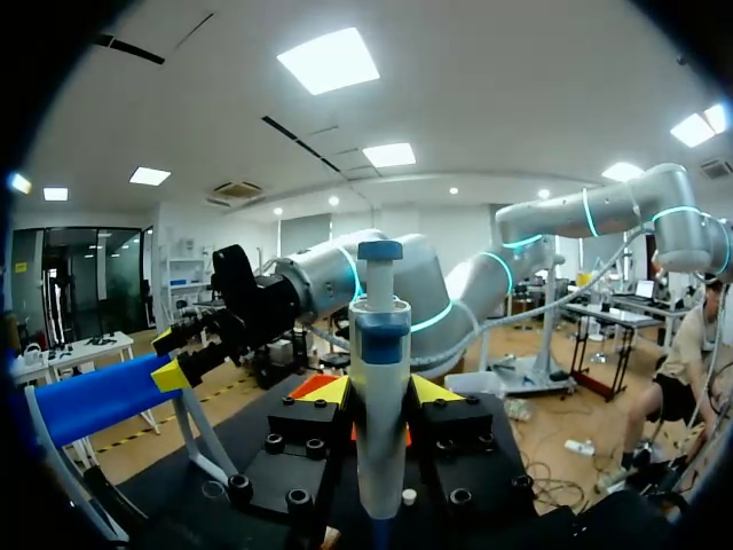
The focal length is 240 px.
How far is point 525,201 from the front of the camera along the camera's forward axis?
427.4cm

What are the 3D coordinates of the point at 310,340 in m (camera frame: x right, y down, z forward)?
(-0.886, 0.713, 3.061)

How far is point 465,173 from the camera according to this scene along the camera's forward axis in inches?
130.03

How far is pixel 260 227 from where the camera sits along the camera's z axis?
18.628 feet

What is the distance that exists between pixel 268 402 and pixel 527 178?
4165mm

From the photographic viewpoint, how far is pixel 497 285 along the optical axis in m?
0.36

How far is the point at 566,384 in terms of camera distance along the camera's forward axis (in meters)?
1.56

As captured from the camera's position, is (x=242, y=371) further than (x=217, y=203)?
No

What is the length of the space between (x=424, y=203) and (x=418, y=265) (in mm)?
5252

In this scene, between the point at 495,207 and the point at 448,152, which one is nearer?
the point at 448,152

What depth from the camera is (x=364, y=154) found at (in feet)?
9.26

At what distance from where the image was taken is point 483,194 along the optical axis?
4136 millimetres

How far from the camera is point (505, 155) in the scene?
2.60m

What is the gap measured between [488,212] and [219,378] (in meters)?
5.67

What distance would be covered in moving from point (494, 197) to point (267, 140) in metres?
4.20

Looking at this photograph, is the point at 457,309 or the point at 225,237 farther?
the point at 225,237

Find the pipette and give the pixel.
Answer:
(378, 389)

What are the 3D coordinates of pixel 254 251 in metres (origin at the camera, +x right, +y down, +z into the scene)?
(-3.085, -0.879, 5.481)
